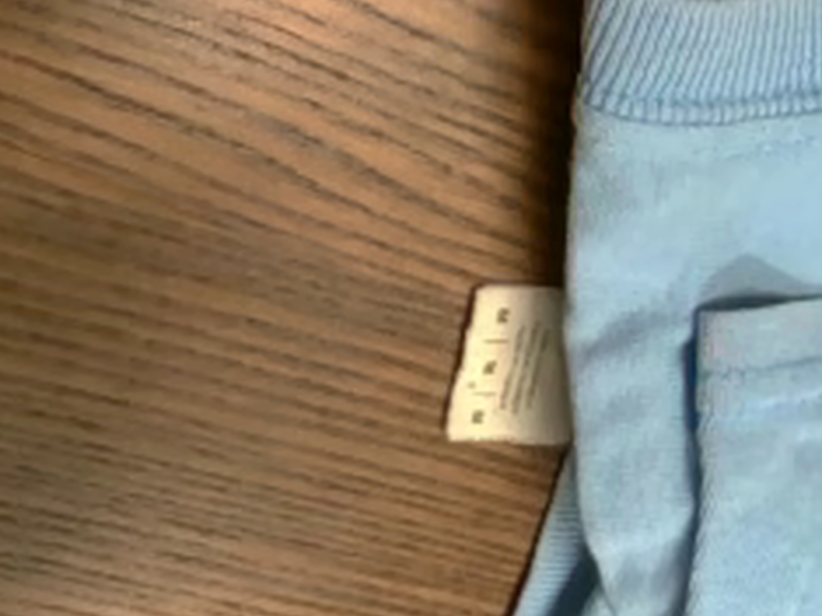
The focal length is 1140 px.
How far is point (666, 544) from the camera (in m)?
0.178
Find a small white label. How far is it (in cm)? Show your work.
Pixel: (508, 390)
Edge pixels: (508, 285), (508, 442)
Span in the image = 442 - 285 = 157 px
True span ≈ 2.7 cm
Depth = focal length * true span / span in the image = 1140 * 2.7 / 157 = 19.6 cm
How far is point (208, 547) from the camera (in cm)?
19.1
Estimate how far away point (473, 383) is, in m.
0.184
